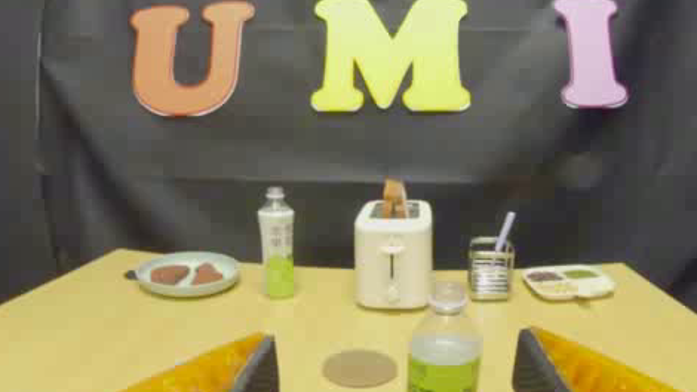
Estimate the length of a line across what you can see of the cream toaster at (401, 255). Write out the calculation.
Real span ≈ 12.3 cm
Edge pixels: (355, 255), (430, 255)
Span in pixels = 430 - 355 = 75 px
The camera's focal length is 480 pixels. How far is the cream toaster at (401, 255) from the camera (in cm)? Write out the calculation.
Depth = focal length · real span / span in pixels = 480 · 12.3 / 75 = 78.7 cm
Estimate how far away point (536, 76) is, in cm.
105.5
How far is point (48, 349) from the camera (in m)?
0.451
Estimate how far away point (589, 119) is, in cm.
104.9
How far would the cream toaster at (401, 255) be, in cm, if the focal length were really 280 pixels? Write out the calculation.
Depth = focal length · real span / span in pixels = 280 · 12.3 / 75 = 45.9 cm
